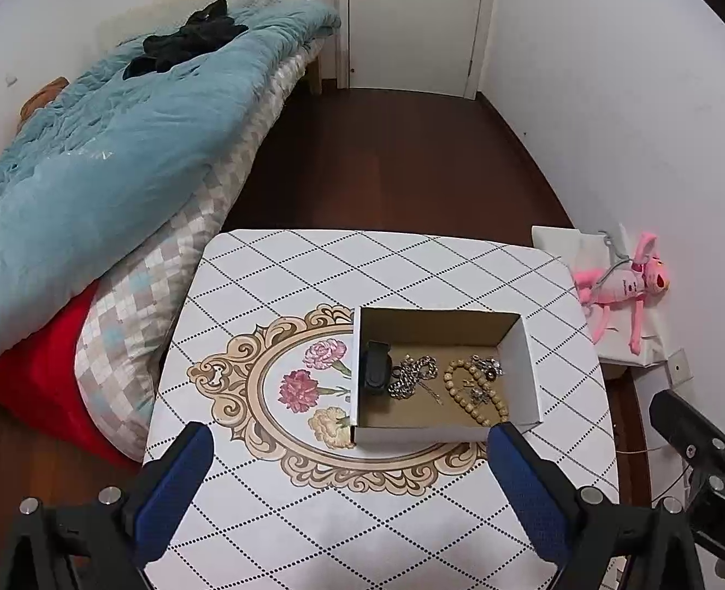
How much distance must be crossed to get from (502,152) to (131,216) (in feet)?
5.462

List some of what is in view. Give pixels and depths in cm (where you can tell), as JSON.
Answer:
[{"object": "diamond-patterned cloth", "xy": [345, 529], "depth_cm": 25.7}, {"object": "pink plush toy", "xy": [624, 283], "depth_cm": 67.2}, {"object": "silver chain", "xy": [413, 376]}, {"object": "white door", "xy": [415, 21]}, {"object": "tan bead bracelet", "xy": [476, 391]}, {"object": "teal quilt", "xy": [88, 173], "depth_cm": 32.1}]

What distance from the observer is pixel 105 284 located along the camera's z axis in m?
0.364

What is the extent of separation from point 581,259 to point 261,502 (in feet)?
3.107

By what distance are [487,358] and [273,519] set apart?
0.286 metres

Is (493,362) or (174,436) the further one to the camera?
(493,362)

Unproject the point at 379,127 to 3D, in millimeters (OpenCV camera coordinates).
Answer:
(93, -860, 1564)

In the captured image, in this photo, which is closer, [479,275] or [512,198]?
[479,275]

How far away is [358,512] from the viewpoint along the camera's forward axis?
0.876ft

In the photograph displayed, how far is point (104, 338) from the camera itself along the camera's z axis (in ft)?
1.071

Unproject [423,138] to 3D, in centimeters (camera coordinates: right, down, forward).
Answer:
(30.6, -78.2, 152.1)

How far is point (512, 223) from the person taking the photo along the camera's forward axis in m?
1.185

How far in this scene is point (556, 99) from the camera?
3.447 feet

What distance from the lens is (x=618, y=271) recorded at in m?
0.694

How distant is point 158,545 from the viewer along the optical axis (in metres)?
0.055

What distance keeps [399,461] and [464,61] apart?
2263 millimetres

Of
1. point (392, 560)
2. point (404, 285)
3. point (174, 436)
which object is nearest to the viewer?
point (392, 560)

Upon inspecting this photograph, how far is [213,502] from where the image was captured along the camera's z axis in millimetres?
260
